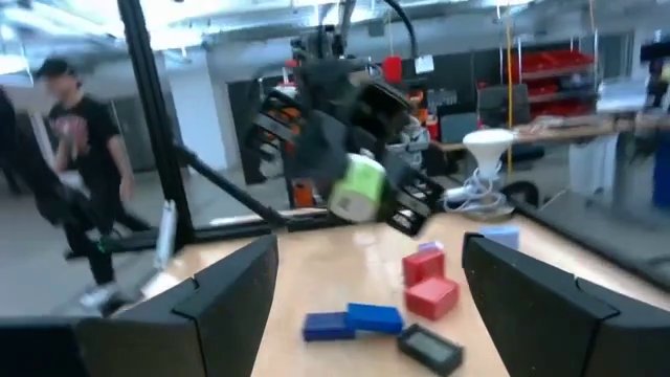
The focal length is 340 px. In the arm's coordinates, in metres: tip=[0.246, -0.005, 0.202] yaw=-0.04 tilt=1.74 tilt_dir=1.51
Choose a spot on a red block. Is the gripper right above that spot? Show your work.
Red block: at (424, 263)
Spot straight below the gripper: below the picture
Offset right in the picture ≈ 0.088 m
Offset up in the picture ≈ 0.331 m
Picture right, in the arm's axes = (cos(yaw), sin(yaw)) = (cos(-0.04), sin(-0.04)) = (0.999, -0.040)
Picture up, in the arm's axes = (-sin(yaw), cos(yaw)) = (0.040, 0.999)
Move = offset right × picture right + offset up × picture up = 0.088 × (0.999, -0.040) + 0.331 × (0.040, 0.999) = (0.101, 0.327) m
Goal = tip + move = (0.246, -0.005) + (0.101, 0.327) = (0.347, 0.322) m
Distance to move = √(0.101² + 0.327²) = 0.342 m
Lined up (within 0.02 m)? 0.342 ≥ 0.02, so no
